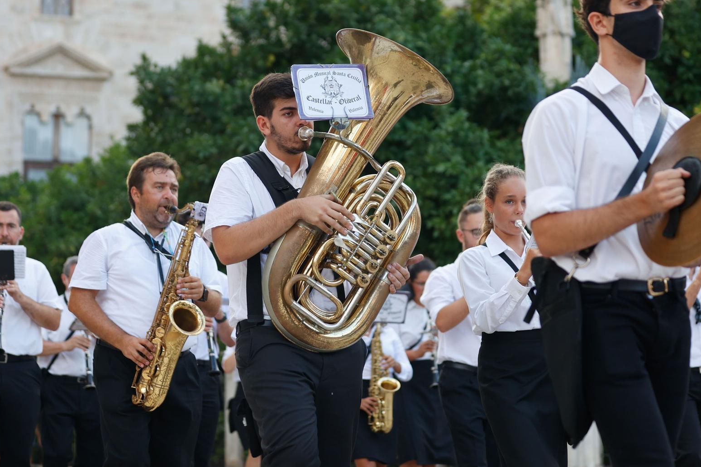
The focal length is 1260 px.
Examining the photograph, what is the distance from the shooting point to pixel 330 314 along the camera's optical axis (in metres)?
5.77

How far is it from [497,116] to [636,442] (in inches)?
758

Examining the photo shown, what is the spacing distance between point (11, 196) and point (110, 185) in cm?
765

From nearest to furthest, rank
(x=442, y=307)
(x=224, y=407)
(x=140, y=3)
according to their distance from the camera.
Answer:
(x=442, y=307) → (x=224, y=407) → (x=140, y=3)

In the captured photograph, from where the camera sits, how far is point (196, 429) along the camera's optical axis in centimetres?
754

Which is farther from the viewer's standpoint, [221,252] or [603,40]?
[221,252]

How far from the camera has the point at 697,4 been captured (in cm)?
2362

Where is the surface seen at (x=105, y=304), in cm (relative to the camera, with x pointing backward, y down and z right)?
(-744, 42, -144)

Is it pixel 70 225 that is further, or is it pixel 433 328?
pixel 70 225

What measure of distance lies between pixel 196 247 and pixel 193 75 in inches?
623

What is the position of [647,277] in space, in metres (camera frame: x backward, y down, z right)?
(-4.26, 0.15, 1.00)

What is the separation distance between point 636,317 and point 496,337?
8.71ft

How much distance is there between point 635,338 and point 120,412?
146 inches

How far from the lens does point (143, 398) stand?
279 inches

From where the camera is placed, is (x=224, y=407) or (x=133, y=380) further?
(x=224, y=407)

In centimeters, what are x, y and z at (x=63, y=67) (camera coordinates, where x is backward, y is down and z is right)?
(-4389, -576, -996)

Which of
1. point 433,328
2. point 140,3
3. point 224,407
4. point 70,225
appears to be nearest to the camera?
point 433,328

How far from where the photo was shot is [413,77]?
20.4ft

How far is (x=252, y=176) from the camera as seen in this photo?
19.7 feet

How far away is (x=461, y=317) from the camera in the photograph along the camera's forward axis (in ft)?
26.8

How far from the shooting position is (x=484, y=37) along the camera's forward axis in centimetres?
2391

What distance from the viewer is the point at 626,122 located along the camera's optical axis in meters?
4.44

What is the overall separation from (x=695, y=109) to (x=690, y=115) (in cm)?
236
